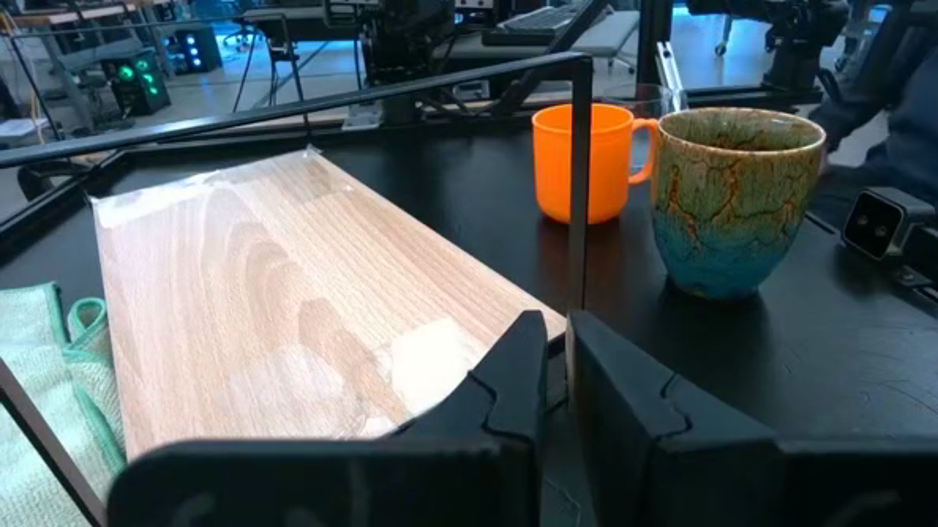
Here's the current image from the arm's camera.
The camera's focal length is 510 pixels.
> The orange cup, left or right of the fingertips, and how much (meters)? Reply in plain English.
From here, 0.082 m to the right.
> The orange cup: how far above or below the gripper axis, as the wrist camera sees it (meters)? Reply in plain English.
A correction of 0.005 m up.
